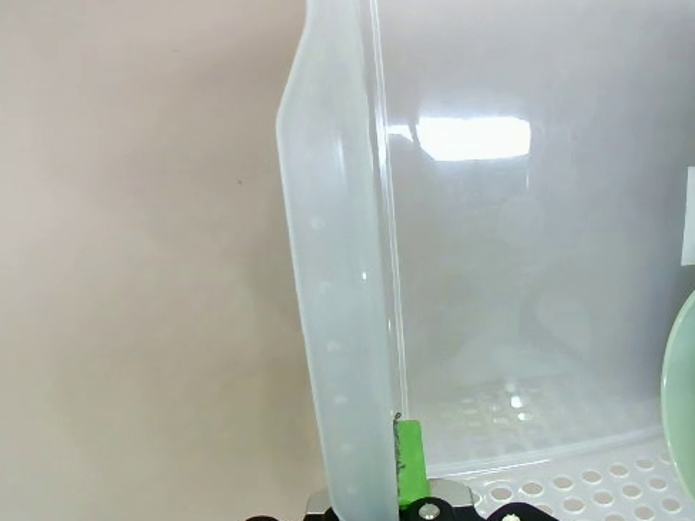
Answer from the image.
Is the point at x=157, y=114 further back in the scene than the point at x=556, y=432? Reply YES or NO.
NO
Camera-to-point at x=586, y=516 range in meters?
0.172 meters
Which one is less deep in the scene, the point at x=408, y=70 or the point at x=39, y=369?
the point at x=408, y=70
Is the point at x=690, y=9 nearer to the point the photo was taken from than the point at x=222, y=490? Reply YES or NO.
YES
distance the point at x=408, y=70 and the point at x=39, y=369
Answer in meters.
0.202 meters
